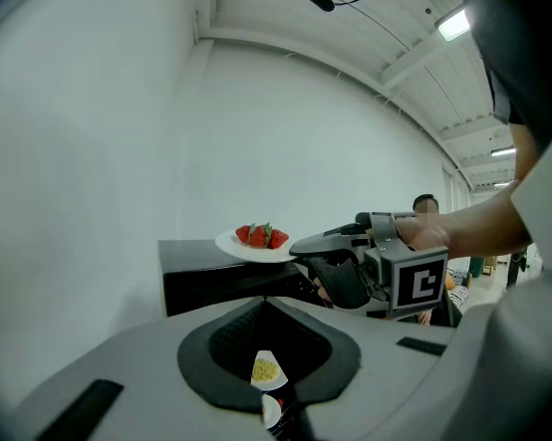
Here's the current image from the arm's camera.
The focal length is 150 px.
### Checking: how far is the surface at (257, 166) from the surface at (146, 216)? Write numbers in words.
seventy-three centimetres

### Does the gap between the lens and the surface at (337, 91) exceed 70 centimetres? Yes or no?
yes

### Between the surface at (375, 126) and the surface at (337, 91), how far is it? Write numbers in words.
fifty-four centimetres

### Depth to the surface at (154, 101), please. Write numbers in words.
sixty-three centimetres

